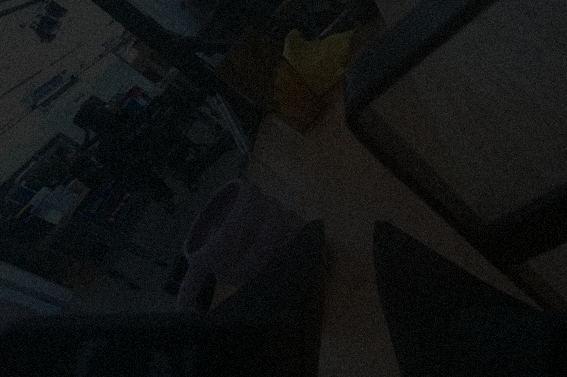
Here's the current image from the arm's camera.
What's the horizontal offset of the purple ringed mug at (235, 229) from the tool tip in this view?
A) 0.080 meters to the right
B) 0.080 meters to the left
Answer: B
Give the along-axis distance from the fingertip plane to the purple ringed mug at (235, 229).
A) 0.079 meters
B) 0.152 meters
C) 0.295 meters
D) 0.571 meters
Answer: B
